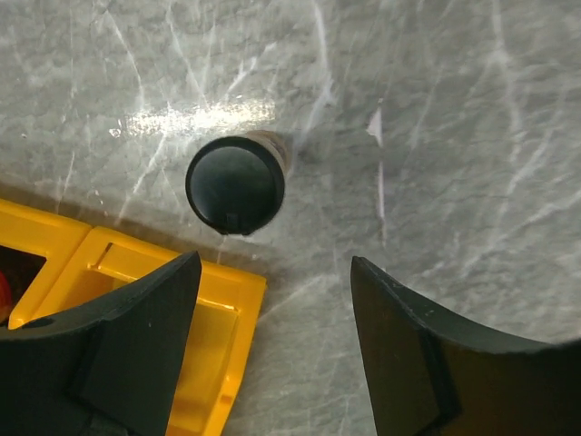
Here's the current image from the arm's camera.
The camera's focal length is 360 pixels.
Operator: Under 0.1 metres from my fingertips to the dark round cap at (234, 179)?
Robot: Yes.
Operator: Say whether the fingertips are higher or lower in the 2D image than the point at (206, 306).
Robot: Higher.
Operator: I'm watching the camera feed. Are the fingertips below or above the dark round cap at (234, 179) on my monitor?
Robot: Below.
